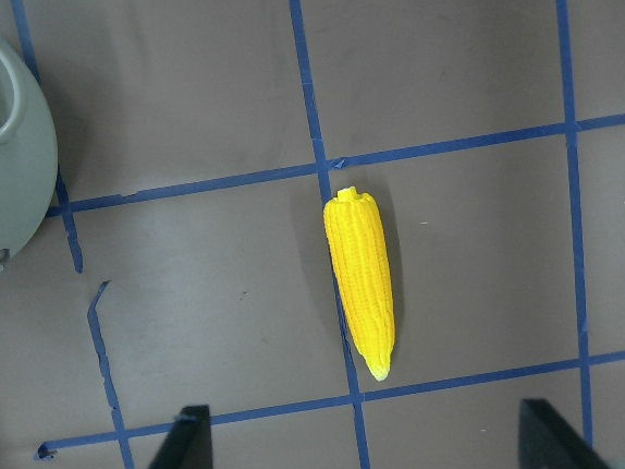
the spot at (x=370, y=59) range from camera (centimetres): 46
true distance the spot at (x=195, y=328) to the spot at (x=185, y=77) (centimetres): 24
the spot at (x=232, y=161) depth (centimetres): 47
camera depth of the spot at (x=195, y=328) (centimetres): 51
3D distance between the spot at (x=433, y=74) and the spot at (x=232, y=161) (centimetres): 20
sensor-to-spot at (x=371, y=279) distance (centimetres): 45
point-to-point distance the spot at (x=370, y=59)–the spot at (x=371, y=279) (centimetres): 20
